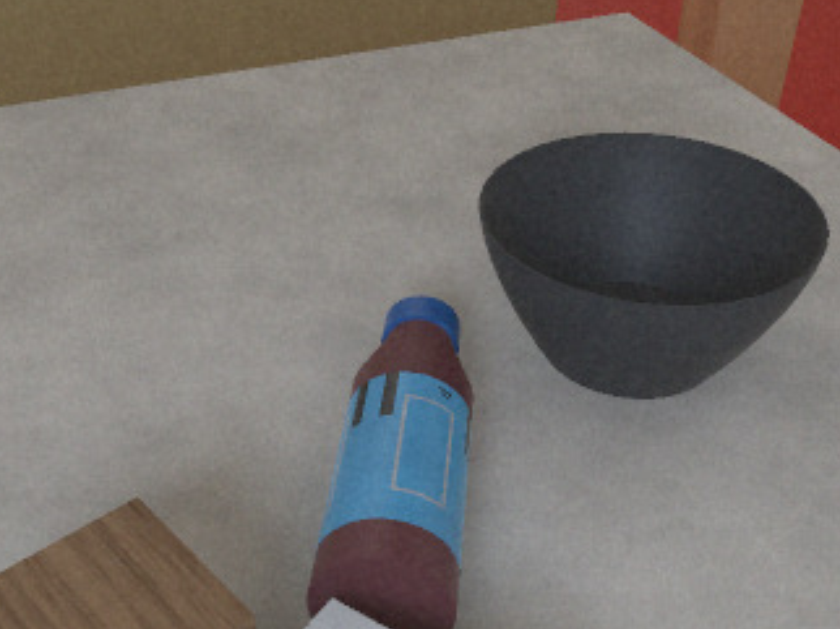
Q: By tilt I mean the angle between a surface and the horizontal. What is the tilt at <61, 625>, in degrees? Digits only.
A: 0
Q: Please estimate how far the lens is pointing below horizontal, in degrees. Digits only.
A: 35
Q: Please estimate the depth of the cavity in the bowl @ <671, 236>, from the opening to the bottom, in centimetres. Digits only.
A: 6
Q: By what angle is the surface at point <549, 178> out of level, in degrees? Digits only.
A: 72
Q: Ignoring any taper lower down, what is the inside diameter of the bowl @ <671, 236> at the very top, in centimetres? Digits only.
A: 13
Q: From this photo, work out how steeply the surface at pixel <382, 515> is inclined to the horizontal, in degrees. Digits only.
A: 3
